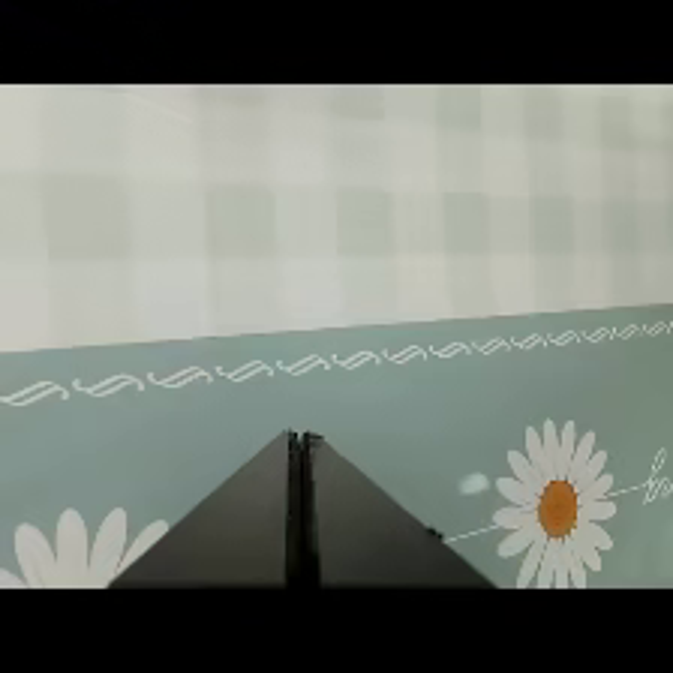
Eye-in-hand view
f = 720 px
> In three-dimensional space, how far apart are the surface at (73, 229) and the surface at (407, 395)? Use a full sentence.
As the crow flies, the surface at (73, 229) to the surface at (407, 395) is 20.2 cm.
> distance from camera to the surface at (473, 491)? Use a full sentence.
From the lens, the surface at (473, 491) is about 43.7 cm away.
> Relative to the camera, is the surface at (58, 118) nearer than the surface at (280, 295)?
Yes
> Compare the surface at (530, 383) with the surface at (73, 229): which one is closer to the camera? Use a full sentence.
Checking the surface at (530, 383) against the surface at (73, 229), the one with less depth is the surface at (73, 229).
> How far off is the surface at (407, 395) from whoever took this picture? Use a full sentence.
The camera is separated from the surface at (407, 395) by 41.4 cm.
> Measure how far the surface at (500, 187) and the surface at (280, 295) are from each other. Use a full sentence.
A straight line from the surface at (500, 187) to the surface at (280, 295) would be 17.7 cm long.
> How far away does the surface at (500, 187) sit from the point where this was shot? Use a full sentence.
In camera coordinates, the surface at (500, 187) has a depth of 46.0 cm.
